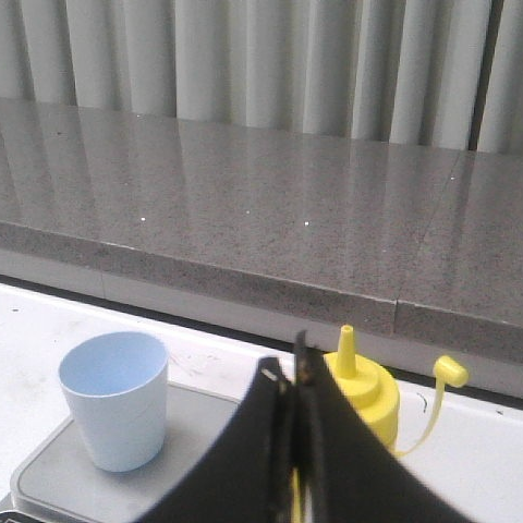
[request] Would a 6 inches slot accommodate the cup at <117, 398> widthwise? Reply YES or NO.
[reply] YES
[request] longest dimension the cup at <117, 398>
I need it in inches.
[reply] 4
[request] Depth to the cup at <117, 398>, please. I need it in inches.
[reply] 14
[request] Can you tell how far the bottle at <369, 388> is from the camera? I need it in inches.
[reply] 11
